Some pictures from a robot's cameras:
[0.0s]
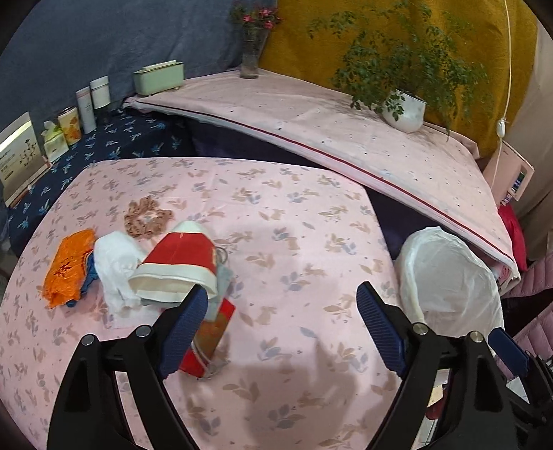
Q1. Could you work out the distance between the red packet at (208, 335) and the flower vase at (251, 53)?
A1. 1152 millimetres

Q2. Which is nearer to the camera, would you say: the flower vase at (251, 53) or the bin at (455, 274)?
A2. the bin

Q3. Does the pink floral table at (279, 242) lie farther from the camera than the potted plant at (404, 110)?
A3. nope

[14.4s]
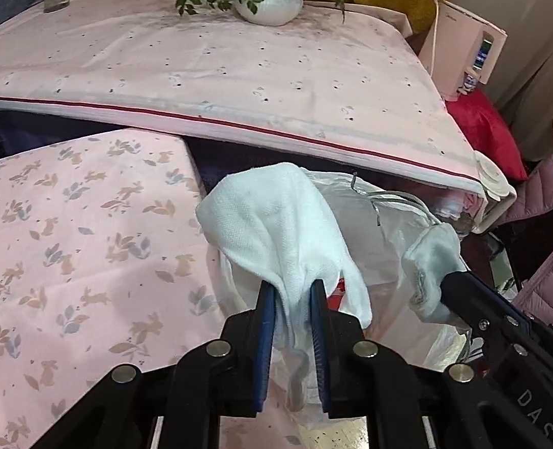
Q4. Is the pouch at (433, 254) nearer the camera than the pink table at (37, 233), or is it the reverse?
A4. the pouch

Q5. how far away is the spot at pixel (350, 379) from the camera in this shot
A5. 71 millimetres

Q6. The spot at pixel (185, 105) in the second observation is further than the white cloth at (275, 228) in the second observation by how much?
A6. 244 millimetres

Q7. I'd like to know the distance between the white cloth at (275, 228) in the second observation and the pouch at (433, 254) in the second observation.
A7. 88 millimetres

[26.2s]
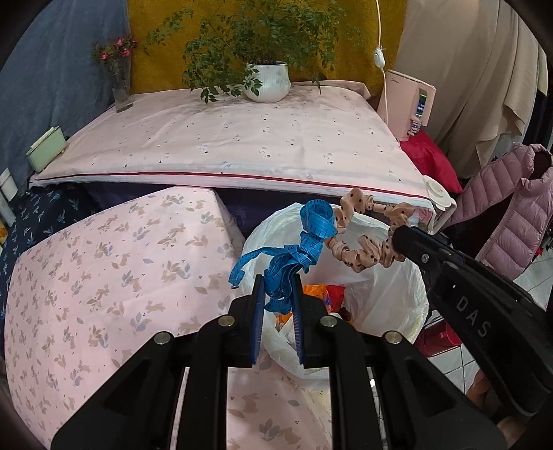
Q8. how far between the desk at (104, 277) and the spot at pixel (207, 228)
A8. 196 millimetres

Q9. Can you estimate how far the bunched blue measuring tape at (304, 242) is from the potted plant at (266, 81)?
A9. 623 millimetres

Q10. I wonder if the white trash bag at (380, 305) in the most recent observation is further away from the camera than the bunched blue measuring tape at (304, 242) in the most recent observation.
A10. yep

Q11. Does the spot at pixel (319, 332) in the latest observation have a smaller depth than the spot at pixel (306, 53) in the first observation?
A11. yep

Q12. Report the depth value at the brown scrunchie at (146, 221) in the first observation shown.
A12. 286 millimetres

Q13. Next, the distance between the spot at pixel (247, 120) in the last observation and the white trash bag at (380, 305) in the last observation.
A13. 521 millimetres

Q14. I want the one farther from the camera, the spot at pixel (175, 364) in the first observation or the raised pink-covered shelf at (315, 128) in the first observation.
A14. the raised pink-covered shelf at (315, 128) in the first observation

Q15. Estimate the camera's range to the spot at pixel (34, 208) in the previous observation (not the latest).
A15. 279 millimetres

